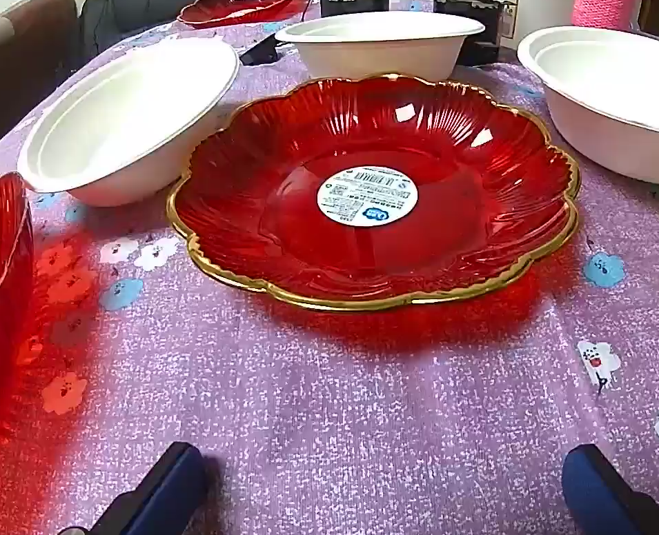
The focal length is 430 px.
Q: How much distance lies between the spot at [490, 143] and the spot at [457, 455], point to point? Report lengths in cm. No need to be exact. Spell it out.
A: fifteen centimetres
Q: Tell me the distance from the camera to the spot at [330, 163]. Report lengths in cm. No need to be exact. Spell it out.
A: twenty-one centimetres
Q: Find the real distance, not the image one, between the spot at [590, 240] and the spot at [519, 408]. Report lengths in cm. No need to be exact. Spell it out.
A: nine centimetres
